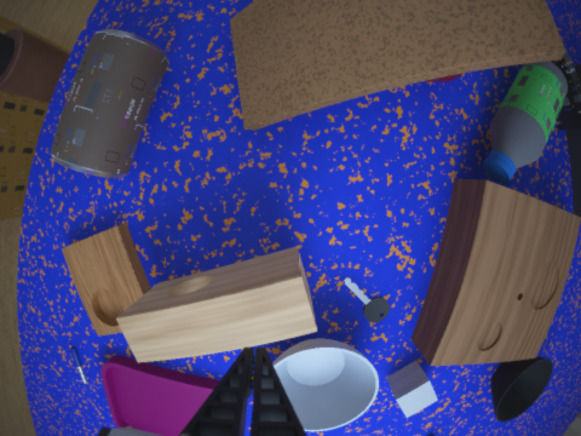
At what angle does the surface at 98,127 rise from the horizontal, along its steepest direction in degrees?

37

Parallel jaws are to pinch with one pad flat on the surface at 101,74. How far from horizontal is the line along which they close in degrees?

73

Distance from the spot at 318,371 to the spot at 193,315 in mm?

157

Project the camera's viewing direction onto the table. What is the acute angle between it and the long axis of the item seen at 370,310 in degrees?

41

